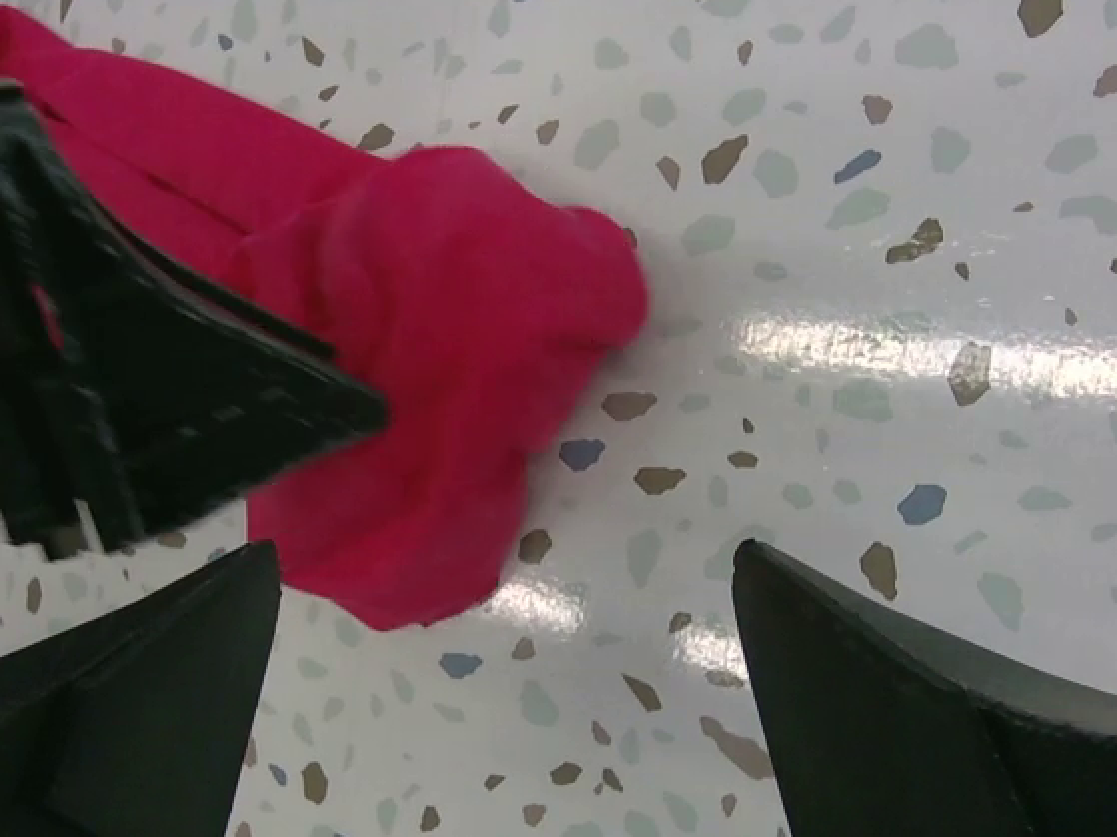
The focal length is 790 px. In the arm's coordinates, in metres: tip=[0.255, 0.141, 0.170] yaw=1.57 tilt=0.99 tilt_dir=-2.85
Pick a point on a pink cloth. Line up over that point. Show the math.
Pink cloth: pixel (476, 298)
Going straight down, the gripper lands at: (680, 535)
Gap right in the image ≈ -0.046 m
Gap up in the image ≈ 0.075 m
Image right, in the arm's axes = (cos(yaw), sin(yaw)) = (cos(1.57), sin(1.57)) = (0.001, 1.000)
Image up, in the arm's axes = (-sin(yaw), cos(yaw)) = (-1.000, 0.001)
Move = gap right × image right + gap up × image up = -0.046 × (0.001, 1.000) + 0.075 × (-1.000, 0.001) = (-0.075, -0.046) m
Target = tip + move = (0.255, 0.141) + (-0.075, -0.046) = (0.180, 0.095) m
Length of the move = √((-0.075)² + (-0.046)²) = 0.088 m
Lined up to begin with (within 0.02 m)? 0.088 ≥ 0.02, so no
